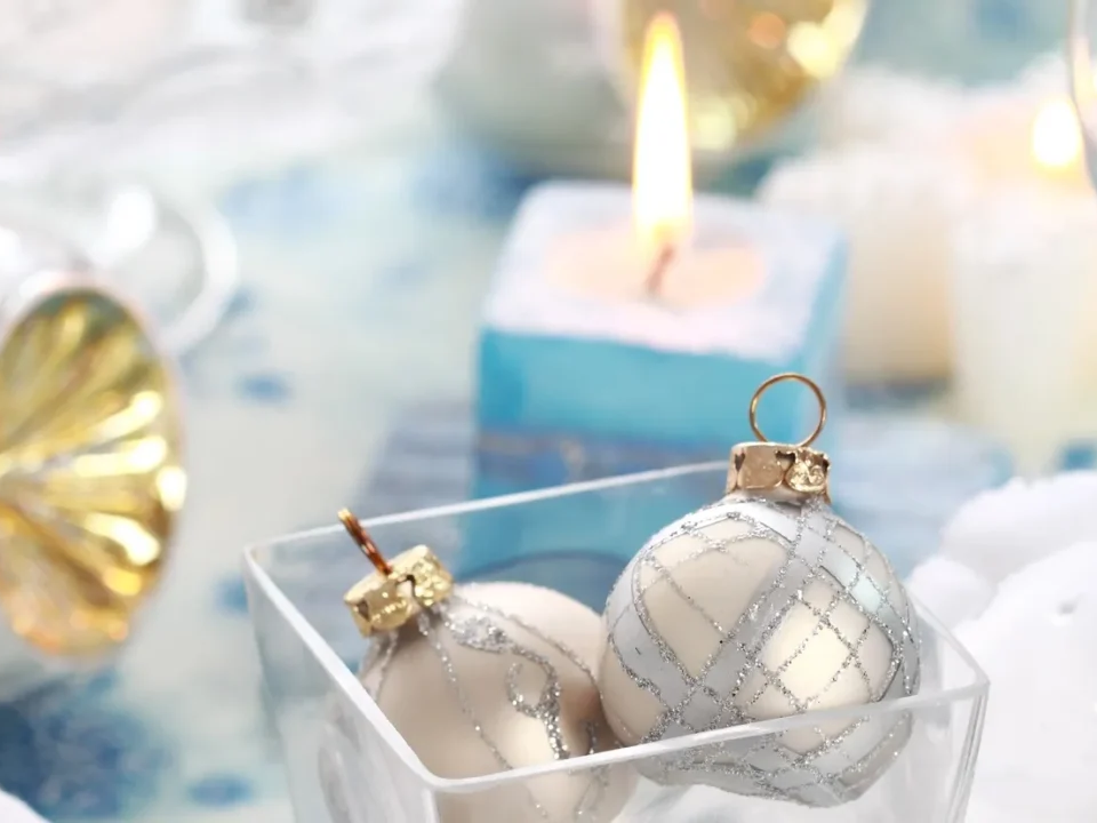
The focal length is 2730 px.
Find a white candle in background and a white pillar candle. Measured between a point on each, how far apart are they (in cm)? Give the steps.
White candle in background: pixel (1085, 334), depth ≈ 54.7 cm
White pillar candle: pixel (887, 217), depth ≈ 54.9 cm
Gap in the image plane ≈ 4.6 cm
Depth gap = 54.9 - 54.7 = 0.2 cm
Straight-line distance = √(gap in the image plane² + depth gap²) = √(4.6² + 0.2²) = 4.6 cm
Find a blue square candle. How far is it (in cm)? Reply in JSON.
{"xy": [658, 336], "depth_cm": 49.8}
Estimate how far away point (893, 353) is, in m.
0.554
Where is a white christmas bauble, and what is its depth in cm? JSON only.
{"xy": [762, 649], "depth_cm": 34.5}
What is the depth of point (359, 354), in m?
0.561
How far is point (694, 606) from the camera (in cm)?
34.8
